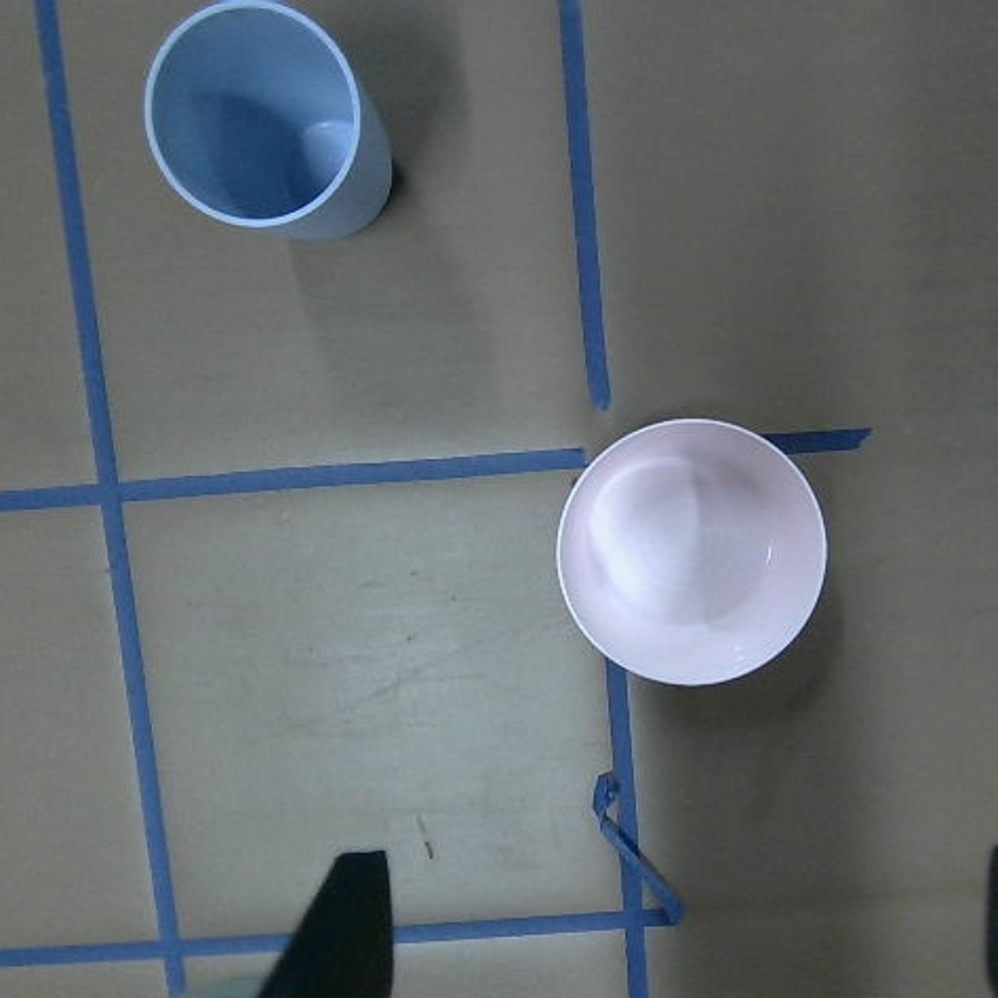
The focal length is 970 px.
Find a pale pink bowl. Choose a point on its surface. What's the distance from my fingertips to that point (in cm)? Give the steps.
Where the fingertips would meet: pixel (693, 858), depth ≈ 16.0 cm
Pale pink bowl: pixel (693, 554), depth ≈ 47.3 cm
Ahead = object depth − fingertip depth = 47.3 − 16.0 = 31.3 cm
Right of the fingertips ≈ 2.3 cm
Down from the fingertips ≈ -3.4 cm
Distance = √(ahead² + right² + down²) = √(31.3² + 2.3² + (-3.4)²) = 31.6 cm
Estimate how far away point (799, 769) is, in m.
0.491
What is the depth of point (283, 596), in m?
0.480
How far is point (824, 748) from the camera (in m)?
0.490
